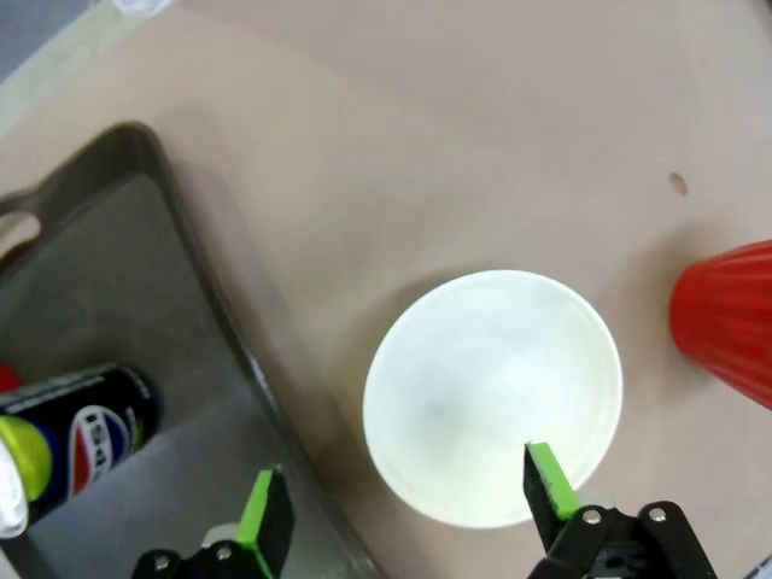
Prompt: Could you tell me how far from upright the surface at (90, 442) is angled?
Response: 4°

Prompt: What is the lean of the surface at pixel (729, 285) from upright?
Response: 9°

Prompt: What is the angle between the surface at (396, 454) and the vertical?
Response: 44°

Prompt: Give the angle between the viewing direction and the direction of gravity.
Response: 2°

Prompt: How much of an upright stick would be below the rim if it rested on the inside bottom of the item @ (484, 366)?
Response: 4.3cm

